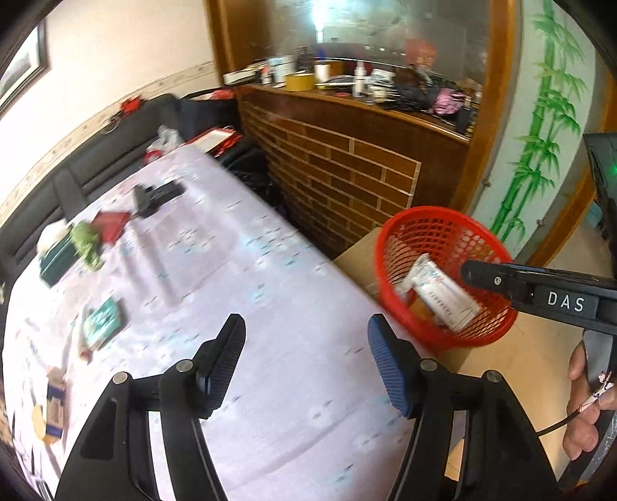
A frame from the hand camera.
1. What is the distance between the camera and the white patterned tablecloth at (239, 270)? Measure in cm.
30.3 cm
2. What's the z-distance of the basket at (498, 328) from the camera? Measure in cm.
19.2 cm
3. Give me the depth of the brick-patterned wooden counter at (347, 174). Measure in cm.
70.2 cm
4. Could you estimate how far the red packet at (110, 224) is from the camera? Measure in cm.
37.4 cm
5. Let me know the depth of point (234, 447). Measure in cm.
16.9 cm
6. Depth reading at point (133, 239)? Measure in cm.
35.2 cm
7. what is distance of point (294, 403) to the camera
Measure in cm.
19.9 cm
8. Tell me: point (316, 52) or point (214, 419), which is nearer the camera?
Point (214, 419)
